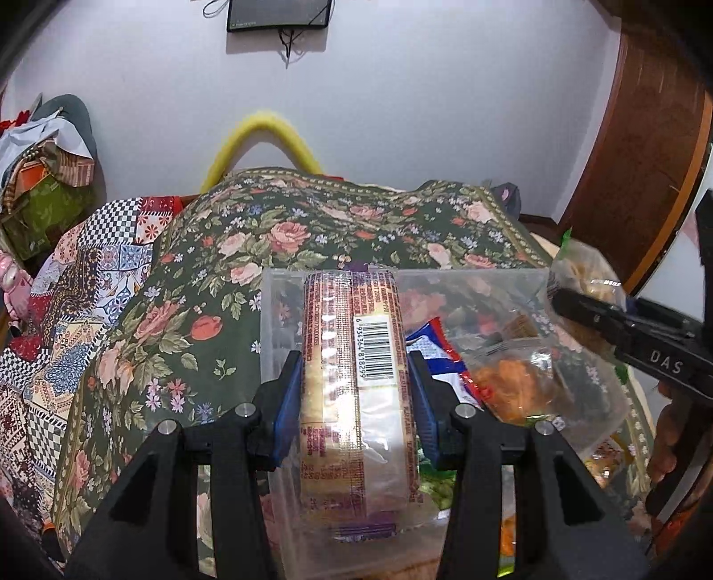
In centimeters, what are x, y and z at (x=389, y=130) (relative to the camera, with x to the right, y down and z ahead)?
(15.4, -75.0, 114.5)

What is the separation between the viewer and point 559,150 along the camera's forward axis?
4.364 feet

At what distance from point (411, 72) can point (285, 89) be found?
56.4 cm

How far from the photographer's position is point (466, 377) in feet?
0.54

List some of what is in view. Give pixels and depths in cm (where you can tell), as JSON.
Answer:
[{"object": "long clear-wrapped biscuit pack", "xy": [351, 357]}, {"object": "clear plastic bin", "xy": [512, 285]}, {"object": "patchwork quilt", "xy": [67, 289]}, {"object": "dark floral cover", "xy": [311, 232], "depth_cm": 29.7}, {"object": "wooden door", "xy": [659, 133]}]

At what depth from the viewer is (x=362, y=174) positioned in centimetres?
129.9

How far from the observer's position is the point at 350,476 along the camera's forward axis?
0.08 metres

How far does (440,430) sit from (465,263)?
1.039ft

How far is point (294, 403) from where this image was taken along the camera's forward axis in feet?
0.29

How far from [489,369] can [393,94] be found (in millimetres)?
1251

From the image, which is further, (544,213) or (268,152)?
(544,213)

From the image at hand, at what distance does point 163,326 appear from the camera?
205mm

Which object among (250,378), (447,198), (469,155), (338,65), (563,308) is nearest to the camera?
(563,308)

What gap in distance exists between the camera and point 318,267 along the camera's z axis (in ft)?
0.87

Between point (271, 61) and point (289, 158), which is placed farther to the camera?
point (289, 158)

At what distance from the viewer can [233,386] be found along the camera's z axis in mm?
175

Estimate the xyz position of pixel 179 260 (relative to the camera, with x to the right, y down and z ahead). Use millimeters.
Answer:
(-222, -34, 290)

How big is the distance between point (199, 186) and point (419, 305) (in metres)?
1.31
